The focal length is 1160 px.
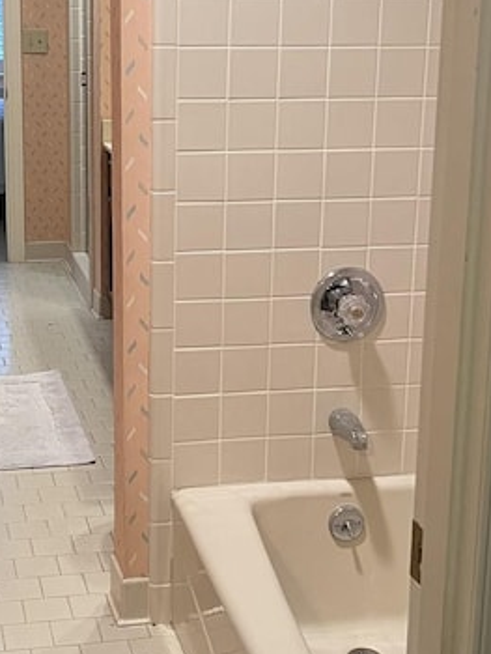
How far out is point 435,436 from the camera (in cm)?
103

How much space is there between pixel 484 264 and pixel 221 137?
161cm

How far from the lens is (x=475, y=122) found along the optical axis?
0.94 metres

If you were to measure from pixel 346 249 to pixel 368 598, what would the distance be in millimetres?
793

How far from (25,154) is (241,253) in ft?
13.1

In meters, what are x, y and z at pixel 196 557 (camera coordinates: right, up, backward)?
(-0.11, -0.49, -2.48)

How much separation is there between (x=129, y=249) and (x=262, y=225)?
300 mm

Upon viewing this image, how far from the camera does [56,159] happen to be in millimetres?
6392

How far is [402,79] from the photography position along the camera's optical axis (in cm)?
257

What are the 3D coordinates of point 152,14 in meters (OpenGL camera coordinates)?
(-0.20, 0.66, -2.40)

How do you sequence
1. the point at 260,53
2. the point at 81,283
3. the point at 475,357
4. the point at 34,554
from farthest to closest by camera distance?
the point at 81,283, the point at 34,554, the point at 260,53, the point at 475,357

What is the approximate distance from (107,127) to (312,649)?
2.98 meters

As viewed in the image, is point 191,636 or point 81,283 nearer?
point 191,636

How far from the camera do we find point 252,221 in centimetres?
257

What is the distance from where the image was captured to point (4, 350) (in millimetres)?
4805

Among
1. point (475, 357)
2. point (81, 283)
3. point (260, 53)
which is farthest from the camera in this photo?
point (81, 283)

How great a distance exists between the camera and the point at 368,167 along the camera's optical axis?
261 centimetres

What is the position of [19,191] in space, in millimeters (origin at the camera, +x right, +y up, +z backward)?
(-1249, 749, -6298)

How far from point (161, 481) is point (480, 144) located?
185 cm

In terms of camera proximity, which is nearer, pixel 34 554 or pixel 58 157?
pixel 34 554

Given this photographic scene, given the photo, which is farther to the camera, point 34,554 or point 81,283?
point 81,283

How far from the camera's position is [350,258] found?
2.65 metres

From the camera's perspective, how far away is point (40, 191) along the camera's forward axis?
6.39 m
